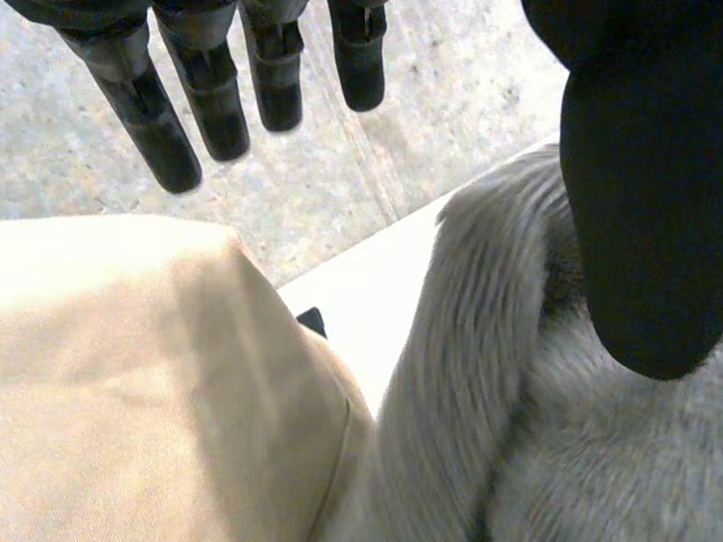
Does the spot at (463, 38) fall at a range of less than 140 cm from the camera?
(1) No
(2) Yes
(2) Yes
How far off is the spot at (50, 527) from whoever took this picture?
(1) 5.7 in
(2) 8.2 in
(1) 5.7 in
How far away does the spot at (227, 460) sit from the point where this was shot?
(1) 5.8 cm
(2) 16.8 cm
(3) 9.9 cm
(2) 16.8 cm
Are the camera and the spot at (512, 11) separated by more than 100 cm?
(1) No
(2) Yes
(1) No
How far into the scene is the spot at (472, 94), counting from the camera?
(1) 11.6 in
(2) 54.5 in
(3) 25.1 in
(3) 25.1 in
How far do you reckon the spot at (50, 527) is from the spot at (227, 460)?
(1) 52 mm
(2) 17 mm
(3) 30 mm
(1) 52 mm
